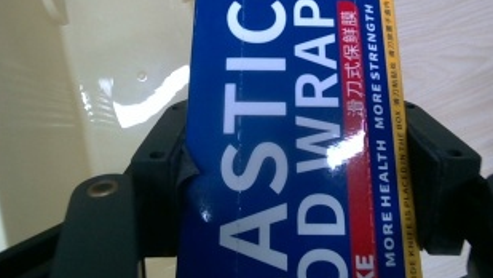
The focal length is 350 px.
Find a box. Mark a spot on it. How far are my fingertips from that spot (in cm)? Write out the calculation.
Where the fingertips would meet: at (286, 123), depth ≈ 11.4 cm
Box: at (297, 224), depth ≈ 7.8 cm
Forward = object depth − fingertip depth = 7.8 − 11.4 = -3.6 cm
Right of the fingertips ≈ 0.0 cm
Down from the fingertips ≈ 2.0 cm
Total distance = √(forward² + right² + down²) = √((-3.6)² + 0.0² + 2.0²) = 4.1 cm
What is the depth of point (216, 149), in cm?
8.2
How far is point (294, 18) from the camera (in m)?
0.092
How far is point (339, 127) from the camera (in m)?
0.084
